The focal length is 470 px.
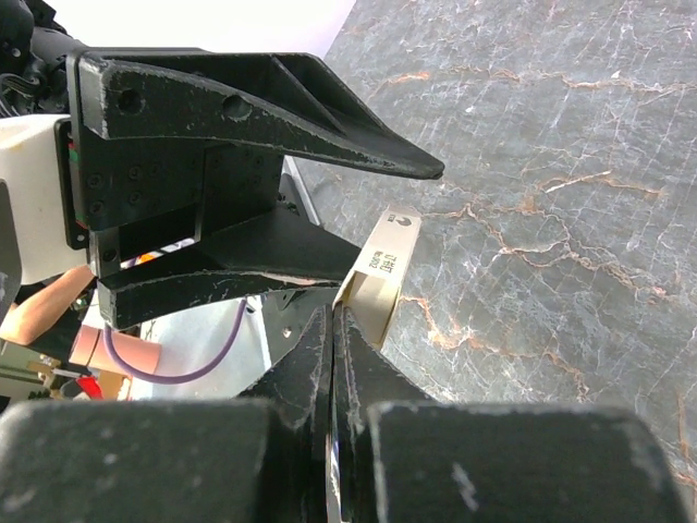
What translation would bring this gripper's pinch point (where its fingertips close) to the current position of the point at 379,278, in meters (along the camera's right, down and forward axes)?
(0.014, -0.012, -0.006)

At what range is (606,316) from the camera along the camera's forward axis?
0.202 m

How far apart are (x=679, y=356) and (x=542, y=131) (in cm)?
14.4

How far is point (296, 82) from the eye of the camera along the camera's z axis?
0.178 m

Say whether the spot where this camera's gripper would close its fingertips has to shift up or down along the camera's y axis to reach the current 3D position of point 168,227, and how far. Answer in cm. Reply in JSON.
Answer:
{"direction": "up", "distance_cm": 3.2}

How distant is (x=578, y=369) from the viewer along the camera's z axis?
20.3 centimetres

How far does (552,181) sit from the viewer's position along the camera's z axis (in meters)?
0.250

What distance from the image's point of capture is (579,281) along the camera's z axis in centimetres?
21.7

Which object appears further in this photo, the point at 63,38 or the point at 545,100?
the point at 545,100

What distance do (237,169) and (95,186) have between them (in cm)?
6.3

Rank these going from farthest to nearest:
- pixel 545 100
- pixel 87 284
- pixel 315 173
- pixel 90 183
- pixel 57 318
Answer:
pixel 87 284 > pixel 57 318 > pixel 315 173 > pixel 545 100 > pixel 90 183

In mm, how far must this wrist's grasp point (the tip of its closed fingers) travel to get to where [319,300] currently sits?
260

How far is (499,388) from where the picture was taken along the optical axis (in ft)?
0.763

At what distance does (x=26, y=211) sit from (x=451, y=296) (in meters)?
0.215

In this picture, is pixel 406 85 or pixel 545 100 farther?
pixel 406 85

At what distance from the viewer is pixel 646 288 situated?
192 mm

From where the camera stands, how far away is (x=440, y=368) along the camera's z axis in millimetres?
270

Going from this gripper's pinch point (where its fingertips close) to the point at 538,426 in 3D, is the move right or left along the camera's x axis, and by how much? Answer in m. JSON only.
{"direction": "right", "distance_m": 0.018}

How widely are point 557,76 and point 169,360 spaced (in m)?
0.692

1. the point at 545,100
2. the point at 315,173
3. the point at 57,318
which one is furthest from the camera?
the point at 57,318

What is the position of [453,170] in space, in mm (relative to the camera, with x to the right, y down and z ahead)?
(72, -62, 322)

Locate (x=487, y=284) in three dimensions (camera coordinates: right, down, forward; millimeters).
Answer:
(77, 13, 263)

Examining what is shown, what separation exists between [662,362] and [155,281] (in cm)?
19.4

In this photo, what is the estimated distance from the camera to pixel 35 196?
15.0 cm

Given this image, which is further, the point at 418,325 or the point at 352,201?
the point at 352,201

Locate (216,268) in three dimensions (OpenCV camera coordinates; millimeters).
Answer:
(-53, 3, 188)
